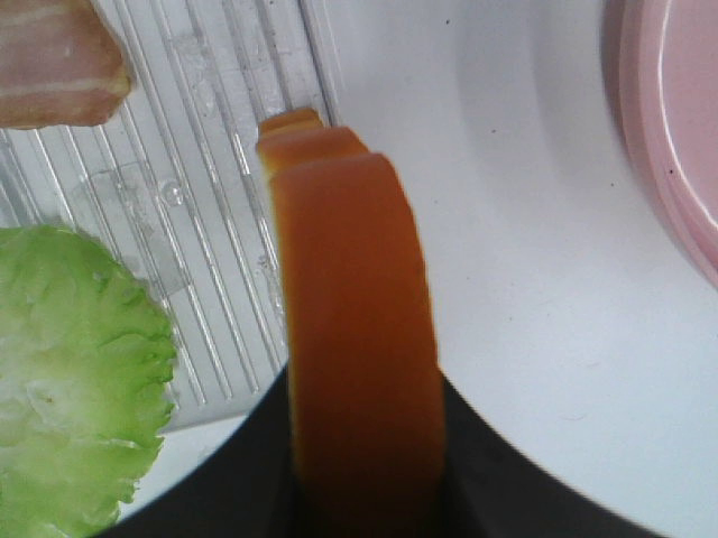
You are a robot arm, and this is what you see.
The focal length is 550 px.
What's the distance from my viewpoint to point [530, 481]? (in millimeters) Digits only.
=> 71
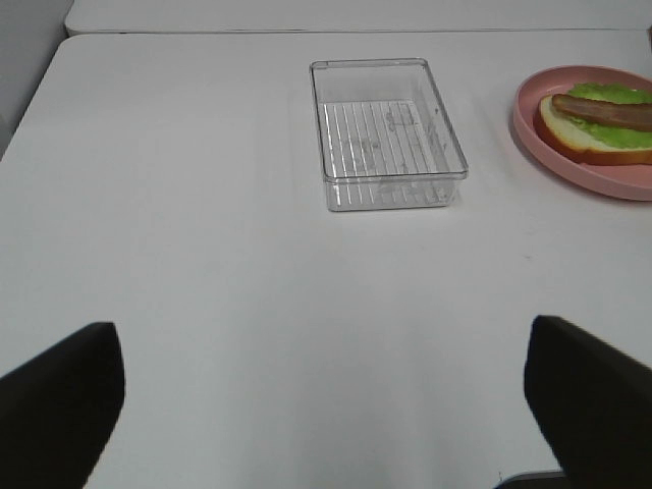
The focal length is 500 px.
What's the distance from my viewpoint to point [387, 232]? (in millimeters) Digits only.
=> 468
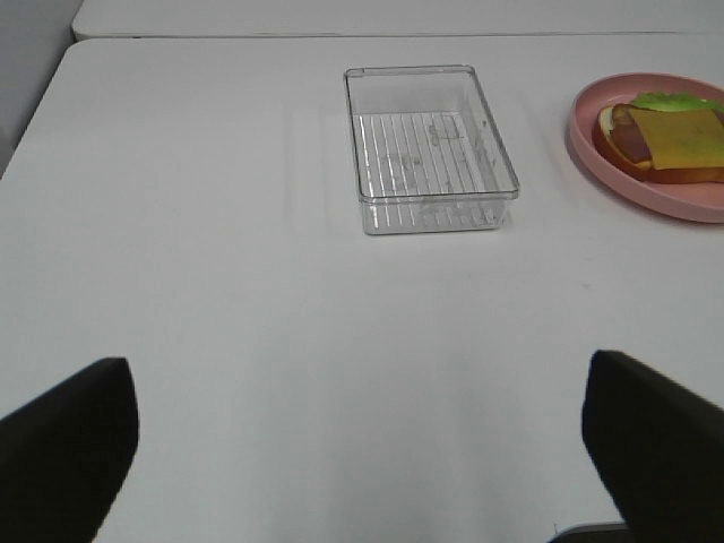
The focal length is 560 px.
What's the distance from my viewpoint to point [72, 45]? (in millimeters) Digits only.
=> 670
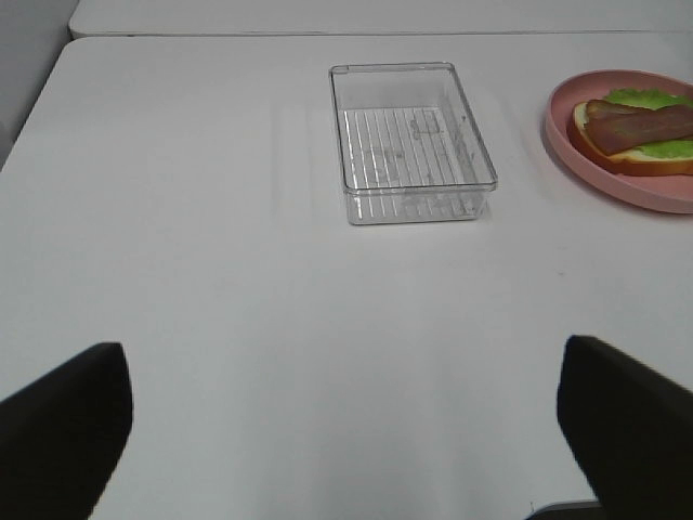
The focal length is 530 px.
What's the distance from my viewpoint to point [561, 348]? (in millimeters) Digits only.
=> 406
